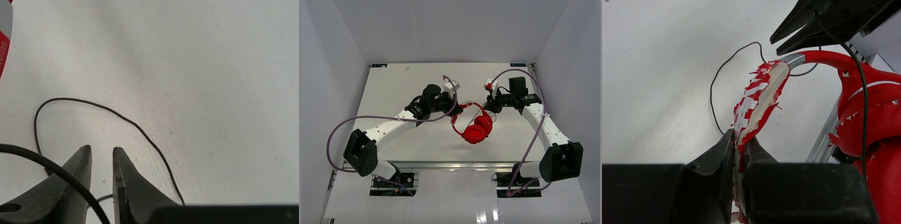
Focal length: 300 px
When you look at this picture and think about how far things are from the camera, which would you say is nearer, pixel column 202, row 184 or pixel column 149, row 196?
Pixel column 149, row 196 is nearer the lens.
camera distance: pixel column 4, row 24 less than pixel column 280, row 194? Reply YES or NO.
YES
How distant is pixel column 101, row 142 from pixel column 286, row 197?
20.4 cm or so.
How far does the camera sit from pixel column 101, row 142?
Pixel column 101, row 142 sits about 31.7 cm away.
